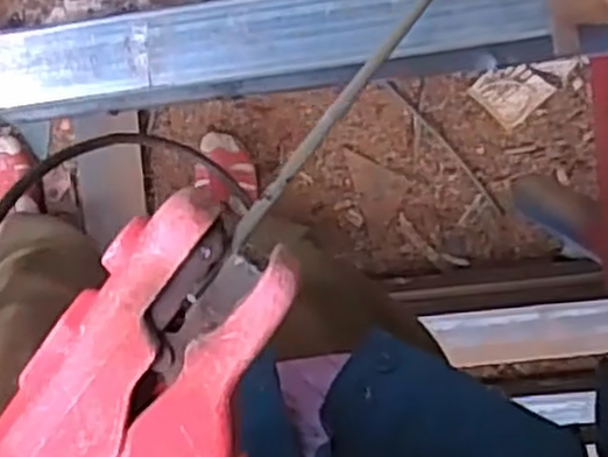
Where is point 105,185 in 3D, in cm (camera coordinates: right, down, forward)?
(-30.7, -6.5, 128.3)

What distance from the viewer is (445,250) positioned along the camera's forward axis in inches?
53.42

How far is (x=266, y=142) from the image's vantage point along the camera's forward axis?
1.307 metres

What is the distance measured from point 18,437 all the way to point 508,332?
1.012 m

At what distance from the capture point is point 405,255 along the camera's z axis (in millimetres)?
1347

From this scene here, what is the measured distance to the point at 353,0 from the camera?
1.296 feet

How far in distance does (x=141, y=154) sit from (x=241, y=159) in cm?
15.4

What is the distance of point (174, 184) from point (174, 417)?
1039 mm

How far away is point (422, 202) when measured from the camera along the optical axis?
4.380 feet

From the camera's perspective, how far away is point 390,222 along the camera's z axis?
133.4 cm

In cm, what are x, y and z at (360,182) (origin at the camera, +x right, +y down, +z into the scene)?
(8.4, -7.2, 132.0)

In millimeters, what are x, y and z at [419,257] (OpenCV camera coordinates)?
(174, 41, 1350)

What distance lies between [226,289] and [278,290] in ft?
0.057

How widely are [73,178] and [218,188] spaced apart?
233 millimetres

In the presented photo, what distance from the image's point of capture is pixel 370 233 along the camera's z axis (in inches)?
52.63

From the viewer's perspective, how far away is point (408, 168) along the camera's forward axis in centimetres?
132.2

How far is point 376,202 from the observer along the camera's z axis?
132.7cm

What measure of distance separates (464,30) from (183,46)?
0.434 feet
